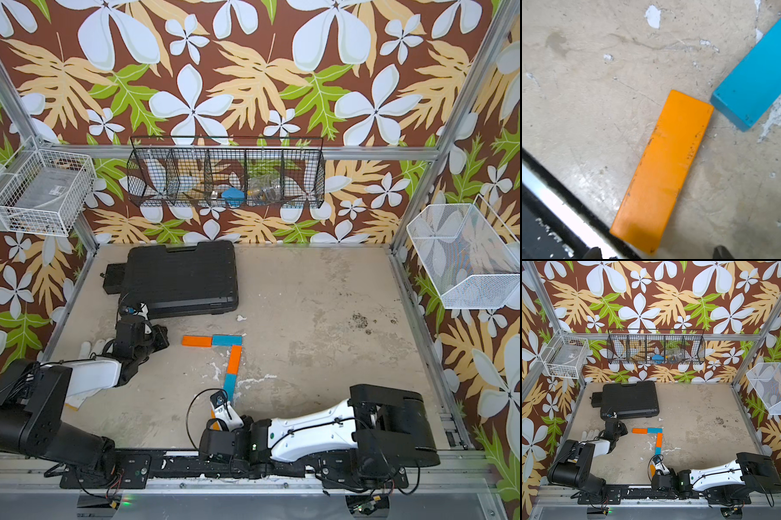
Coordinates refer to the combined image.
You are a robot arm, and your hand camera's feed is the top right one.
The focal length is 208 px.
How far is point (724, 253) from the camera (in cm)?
8.8
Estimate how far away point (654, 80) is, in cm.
14.4
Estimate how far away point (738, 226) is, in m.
0.125
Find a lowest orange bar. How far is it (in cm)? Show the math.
Location: (662, 169)
Edge pixels: (639, 163), (685, 181)
Apparent size = √((685 - 639)² + (181 - 163)²) = 49 px
Real size ≈ 2.8 cm
Distance = focal length · real size / apparent size = 208 · 2.8 / 49 = 11.9 cm
